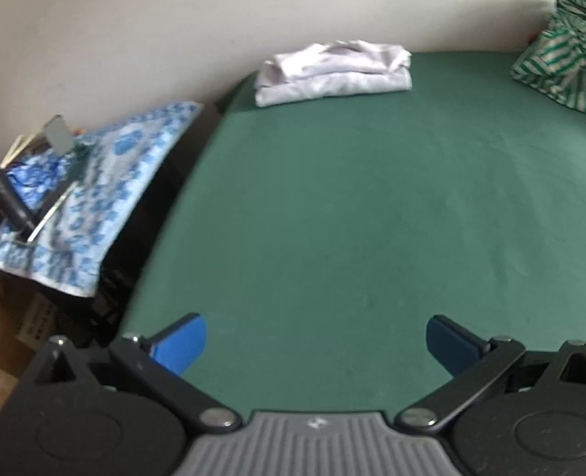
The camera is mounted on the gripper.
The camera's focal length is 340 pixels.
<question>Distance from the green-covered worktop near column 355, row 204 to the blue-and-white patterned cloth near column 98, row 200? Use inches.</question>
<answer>About 17.0in.</answer>
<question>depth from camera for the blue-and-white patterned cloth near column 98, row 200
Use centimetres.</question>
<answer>About 51.3cm.</answer>
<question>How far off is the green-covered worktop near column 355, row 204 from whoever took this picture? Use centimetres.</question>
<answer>About 34.8cm.</answer>
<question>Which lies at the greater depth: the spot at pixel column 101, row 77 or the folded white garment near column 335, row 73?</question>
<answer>The spot at pixel column 101, row 77.</answer>
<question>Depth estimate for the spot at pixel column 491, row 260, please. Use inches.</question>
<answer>About 10.5in.</answer>
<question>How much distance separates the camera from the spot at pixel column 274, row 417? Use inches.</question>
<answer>About 2.4in.</answer>
